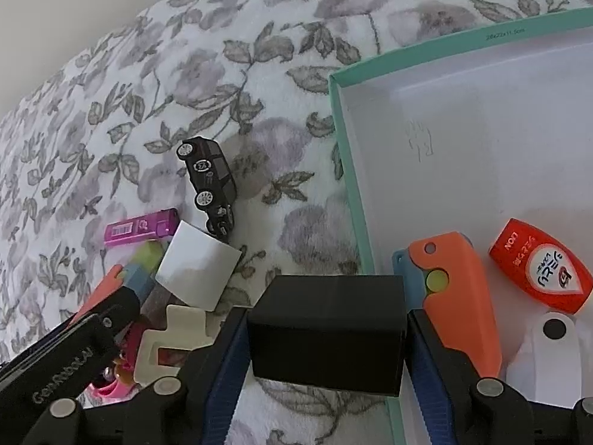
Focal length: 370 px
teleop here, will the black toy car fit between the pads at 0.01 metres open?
no

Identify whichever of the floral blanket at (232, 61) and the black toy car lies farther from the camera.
floral blanket

